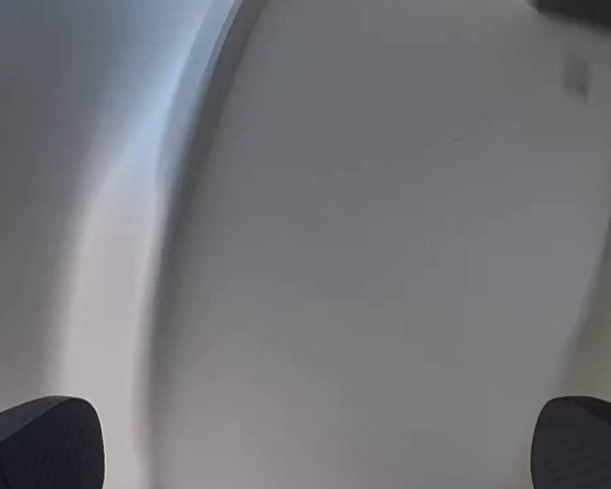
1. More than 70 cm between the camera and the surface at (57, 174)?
Yes
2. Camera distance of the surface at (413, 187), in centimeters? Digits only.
143.2
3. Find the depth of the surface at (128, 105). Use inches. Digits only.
66.9
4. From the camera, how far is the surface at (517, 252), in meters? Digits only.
1.245
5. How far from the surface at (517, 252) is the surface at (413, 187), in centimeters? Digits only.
47.4
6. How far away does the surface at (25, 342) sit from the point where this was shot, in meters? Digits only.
1.589
